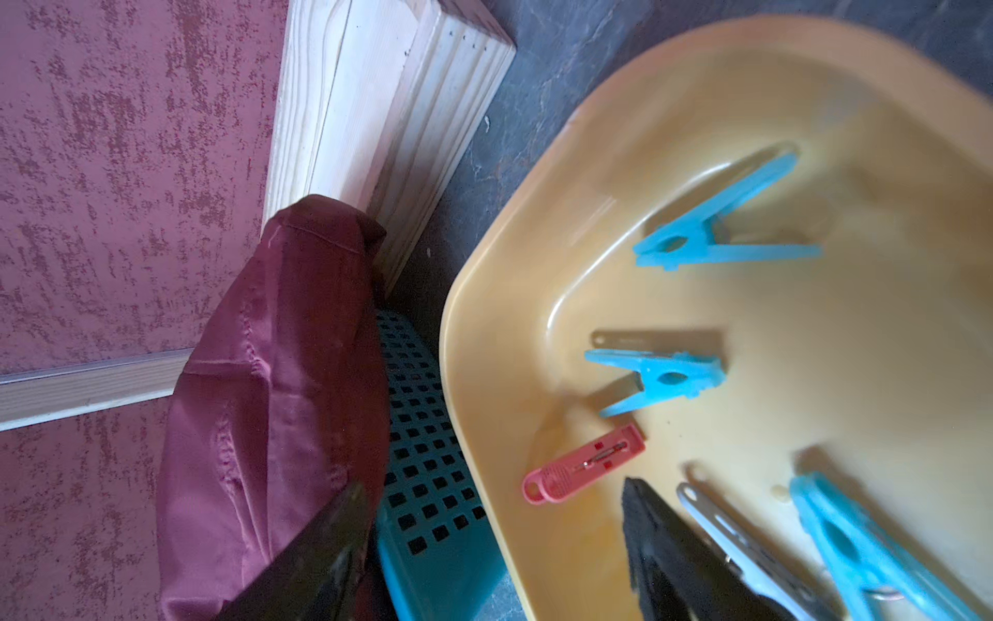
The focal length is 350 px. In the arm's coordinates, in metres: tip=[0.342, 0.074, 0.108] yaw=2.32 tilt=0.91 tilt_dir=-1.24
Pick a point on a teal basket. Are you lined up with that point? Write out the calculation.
Teal basket: pixel (436, 544)
Going straight down, the gripper lands at: (650, 408)
Gap right in the image ≈ -0.063 m
Gap up in the image ≈ -0.063 m
Image right, in the arm's axes = (cos(yaw), sin(yaw)) = (cos(2.32), sin(2.32)) = (-0.681, 0.732)
Image up, in the arm's axes = (-sin(yaw), cos(yaw)) = (-0.732, -0.681)
Move = gap right × image right + gap up × image up = -0.063 × (-0.681, 0.732) + (-0.063) × (-0.732, -0.681) = (0.089, -0.003) m
Target = tip + move = (0.342, 0.074) + (0.089, -0.003) = (0.431, 0.071) m
Length of the move = √(0.089² + (-0.003)²) = 0.089 m
Lined up (within 0.02 m)? 0.089 ≥ 0.02, so no
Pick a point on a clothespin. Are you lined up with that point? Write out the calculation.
Clothespin: pixel (680, 244)
Going straight down, the gripper lands at: (650, 408)
Gap right in the image ≈ 0.009 m
Gap up in the image ≈ 0.067 m
Image right, in the arm's axes = (cos(yaw), sin(yaw)) = (cos(2.32), sin(2.32)) = (-0.681, 0.732)
Image up, in the arm's axes = (-sin(yaw), cos(yaw)) = (-0.732, -0.681)
Move = gap right × image right + gap up × image up = 0.009 × (-0.681, 0.732) + 0.067 × (-0.732, -0.681) = (-0.055, -0.039) m
Target = tip + move = (0.342, 0.074) + (-0.055, -0.039) = (0.287, 0.035) m
Length of the move = √((-0.055)² + (-0.039)²) = 0.067 m
Lined up (within 0.02 m)? 0.067 ≥ 0.02, so no
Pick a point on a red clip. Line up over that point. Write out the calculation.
Red clip: pixel (574, 471)
Going straight down, the gripper lands at: (650, 408)
Gap right in the image ≈ -0.011 m
Gap up in the image ≈ -0.017 m
Image right, in the arm's axes = (cos(yaw), sin(yaw)) = (cos(2.32), sin(2.32)) = (-0.681, 0.732)
Image up, in the arm's axes = (-sin(yaw), cos(yaw)) = (-0.732, -0.681)
Move = gap right × image right + gap up × image up = -0.011 × (-0.681, 0.732) + (-0.017) × (-0.732, -0.681) = (0.020, 0.004) m
Target = tip + move = (0.342, 0.074) + (0.020, 0.004) = (0.362, 0.078) m
Length of the move = √(0.020² + 0.004²) = 0.02040 m
Lined up already (within 0.02 m)? 0.02040 ≥ 0.02, so no
